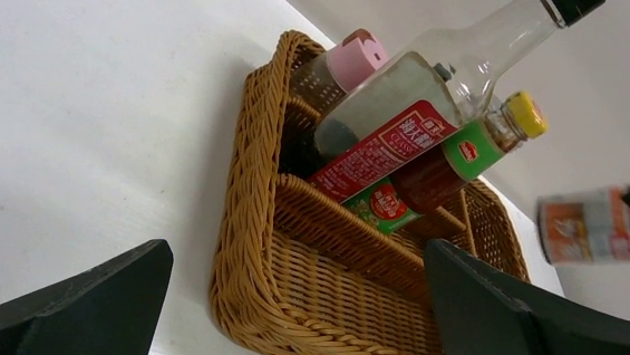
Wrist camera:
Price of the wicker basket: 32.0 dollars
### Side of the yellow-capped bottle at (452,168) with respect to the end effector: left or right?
right

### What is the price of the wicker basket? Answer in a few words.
32.0 dollars

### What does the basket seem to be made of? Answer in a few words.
Woven wicker or rattan

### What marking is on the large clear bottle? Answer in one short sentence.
It has a red label with white lettering.

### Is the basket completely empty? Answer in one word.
No

